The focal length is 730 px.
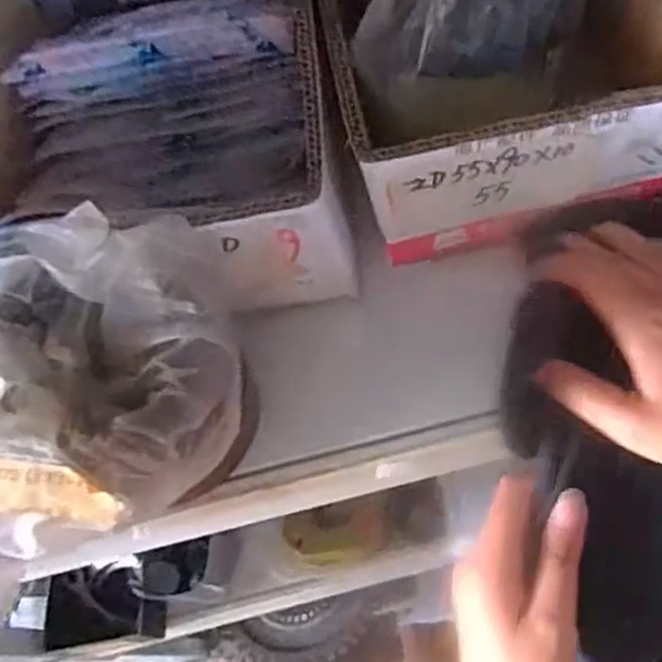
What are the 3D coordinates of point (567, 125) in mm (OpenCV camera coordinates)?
(98, -85, 286)

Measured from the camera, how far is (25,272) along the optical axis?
0.976 ft

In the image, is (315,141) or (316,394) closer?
(315,141)

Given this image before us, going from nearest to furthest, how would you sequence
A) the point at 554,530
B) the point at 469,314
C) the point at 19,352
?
the point at 19,352 < the point at 554,530 < the point at 469,314

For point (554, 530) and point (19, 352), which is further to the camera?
point (554, 530)

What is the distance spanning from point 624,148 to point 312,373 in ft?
0.598

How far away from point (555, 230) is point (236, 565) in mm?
490

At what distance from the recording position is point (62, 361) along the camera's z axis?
284 mm

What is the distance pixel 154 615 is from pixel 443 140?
56.4cm

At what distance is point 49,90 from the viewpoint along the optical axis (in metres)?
0.368

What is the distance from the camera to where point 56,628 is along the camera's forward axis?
67.1 centimetres

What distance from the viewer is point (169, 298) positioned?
282 mm

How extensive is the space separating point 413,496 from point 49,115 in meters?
0.442

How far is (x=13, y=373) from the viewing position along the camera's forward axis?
0.913 ft

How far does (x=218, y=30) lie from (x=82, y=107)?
3.09 inches

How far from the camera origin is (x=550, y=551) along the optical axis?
0.315 meters

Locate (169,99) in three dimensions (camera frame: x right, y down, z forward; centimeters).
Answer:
(-7.2, -11.0, 36.1)

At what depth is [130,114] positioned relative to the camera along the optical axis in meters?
0.368

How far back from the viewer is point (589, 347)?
11.98 inches

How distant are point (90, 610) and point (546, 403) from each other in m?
0.516

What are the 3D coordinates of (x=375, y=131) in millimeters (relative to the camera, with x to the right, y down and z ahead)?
(25, -100, 363)

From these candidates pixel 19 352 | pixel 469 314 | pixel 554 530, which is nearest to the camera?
pixel 19 352
